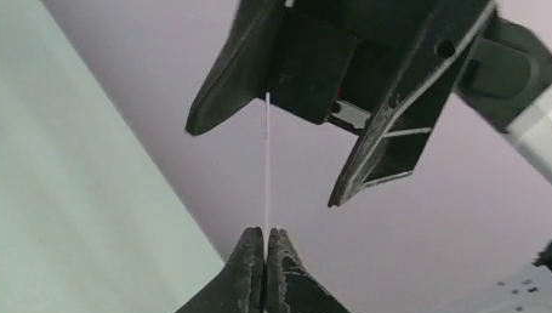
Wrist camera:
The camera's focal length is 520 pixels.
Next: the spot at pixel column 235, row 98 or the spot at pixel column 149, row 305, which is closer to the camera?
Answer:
spot at pixel column 235, row 98
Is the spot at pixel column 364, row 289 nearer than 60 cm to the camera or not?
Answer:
no
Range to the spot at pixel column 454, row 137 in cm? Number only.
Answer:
74.1
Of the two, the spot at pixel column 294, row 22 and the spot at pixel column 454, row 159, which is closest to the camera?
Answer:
spot at pixel column 294, row 22
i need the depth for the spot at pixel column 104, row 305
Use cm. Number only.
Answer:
46.6
